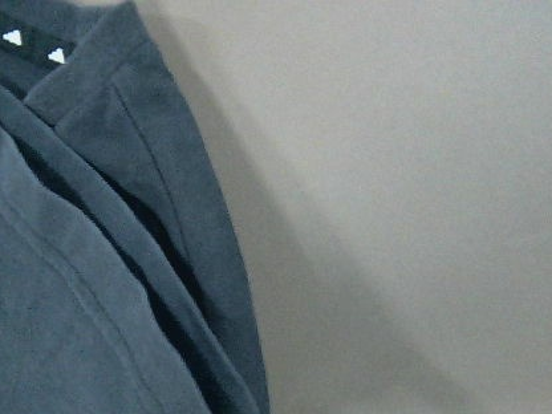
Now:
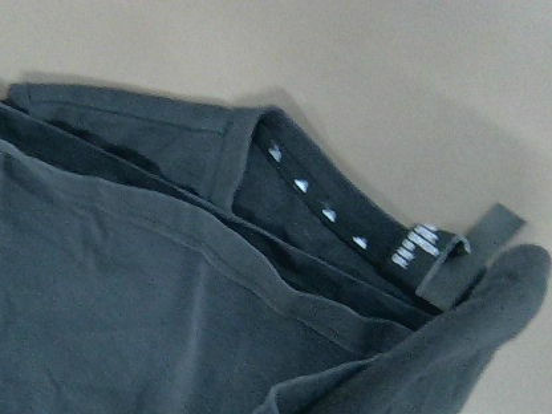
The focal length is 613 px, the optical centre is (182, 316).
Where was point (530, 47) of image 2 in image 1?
out of view
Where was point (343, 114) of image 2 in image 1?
out of view
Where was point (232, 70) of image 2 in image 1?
out of view
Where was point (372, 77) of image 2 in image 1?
out of view
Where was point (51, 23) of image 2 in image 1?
out of view
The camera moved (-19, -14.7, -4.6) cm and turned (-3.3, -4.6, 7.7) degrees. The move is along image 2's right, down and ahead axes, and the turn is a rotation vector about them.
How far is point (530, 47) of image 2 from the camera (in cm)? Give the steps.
In image 1: out of view, so can't triangulate
Estimated depth ≈ 28.6 cm
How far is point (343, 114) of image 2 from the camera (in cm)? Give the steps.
In image 1: out of view, so can't triangulate
Estimated depth ≈ 30.6 cm
